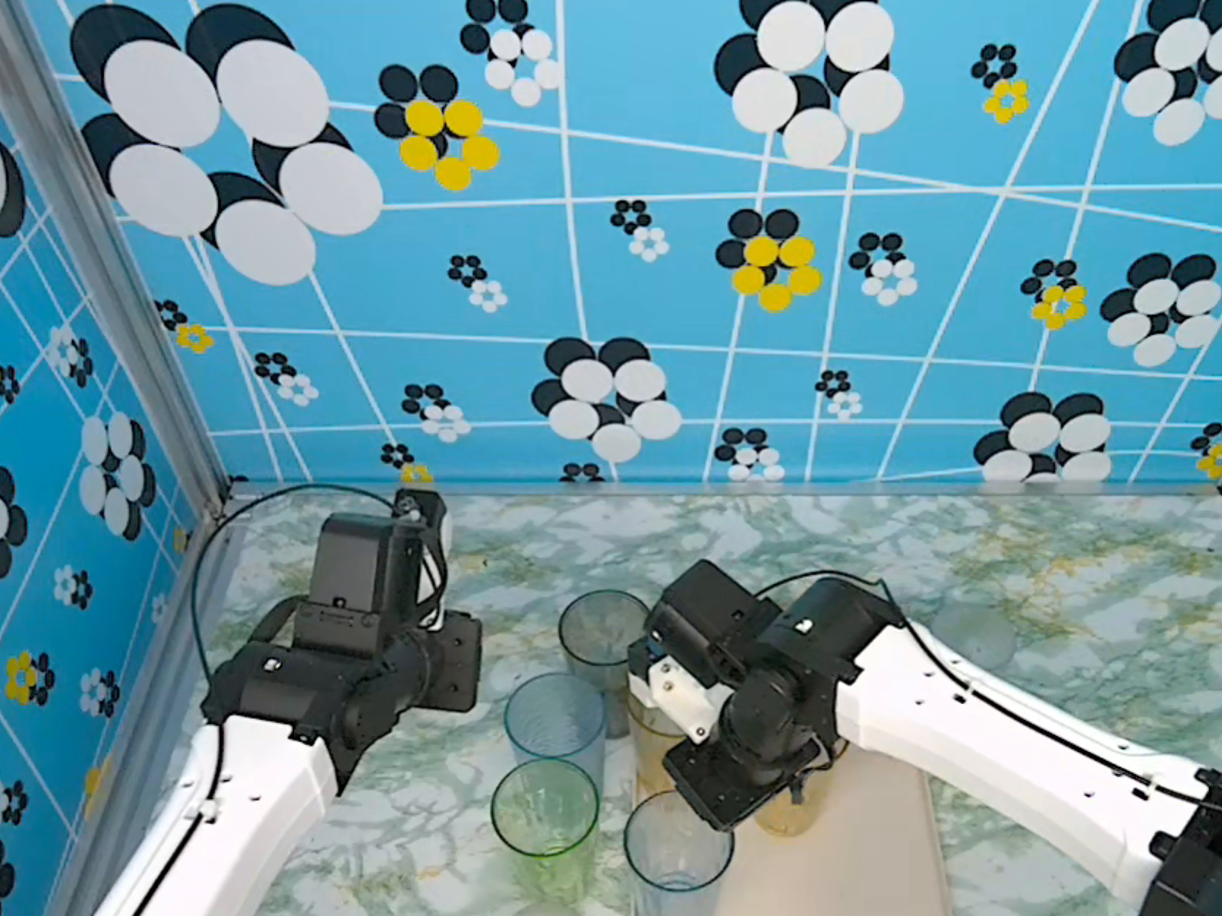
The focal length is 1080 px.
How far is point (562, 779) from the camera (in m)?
0.851
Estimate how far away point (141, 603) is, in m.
1.141
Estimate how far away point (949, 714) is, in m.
0.554
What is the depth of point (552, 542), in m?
1.187
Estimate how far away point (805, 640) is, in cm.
60.0
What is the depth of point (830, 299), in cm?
109.0
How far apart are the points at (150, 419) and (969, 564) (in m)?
0.891
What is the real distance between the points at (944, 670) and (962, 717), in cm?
2.9
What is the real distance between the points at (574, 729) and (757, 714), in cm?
35.8
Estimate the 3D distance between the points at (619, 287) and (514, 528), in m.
0.291
